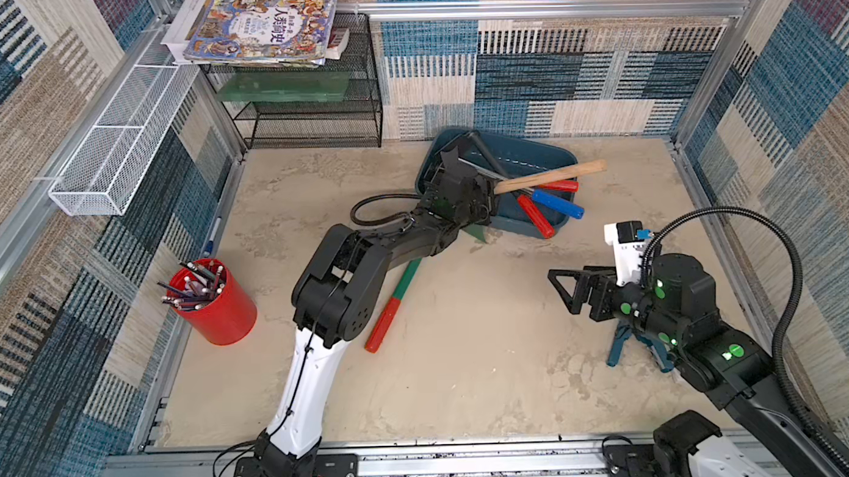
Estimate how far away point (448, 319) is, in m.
0.928
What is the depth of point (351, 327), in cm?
58.4
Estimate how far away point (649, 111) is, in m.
1.213
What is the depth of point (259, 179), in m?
1.171
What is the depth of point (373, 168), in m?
1.194
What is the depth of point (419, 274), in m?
0.994
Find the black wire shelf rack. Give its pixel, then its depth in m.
(334, 104), 1.173 m
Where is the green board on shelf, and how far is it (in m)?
(307, 87), 1.024 m
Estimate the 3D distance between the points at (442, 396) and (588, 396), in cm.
26.3
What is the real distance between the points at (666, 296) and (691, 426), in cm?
25.3
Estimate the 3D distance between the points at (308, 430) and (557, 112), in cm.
92.3
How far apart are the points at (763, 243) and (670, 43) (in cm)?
48.1
